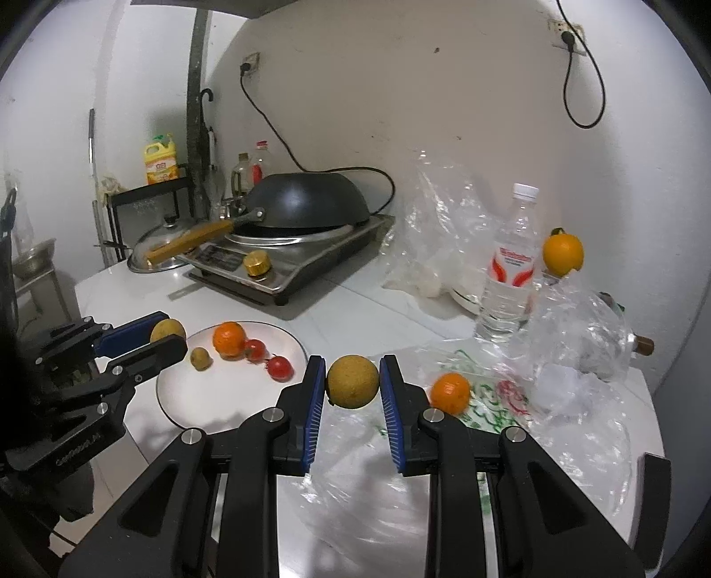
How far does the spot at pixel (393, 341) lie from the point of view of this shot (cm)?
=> 37.0
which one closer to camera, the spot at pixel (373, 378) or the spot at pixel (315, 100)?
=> spot at pixel (373, 378)
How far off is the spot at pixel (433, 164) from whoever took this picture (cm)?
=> 34.4
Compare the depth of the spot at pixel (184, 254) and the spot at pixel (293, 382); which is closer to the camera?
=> spot at pixel (293, 382)
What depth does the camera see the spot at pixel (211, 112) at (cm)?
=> 87.2
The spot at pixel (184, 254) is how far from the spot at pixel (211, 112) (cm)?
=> 83.9
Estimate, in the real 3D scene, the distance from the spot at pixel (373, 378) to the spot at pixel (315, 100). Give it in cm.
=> 81.5
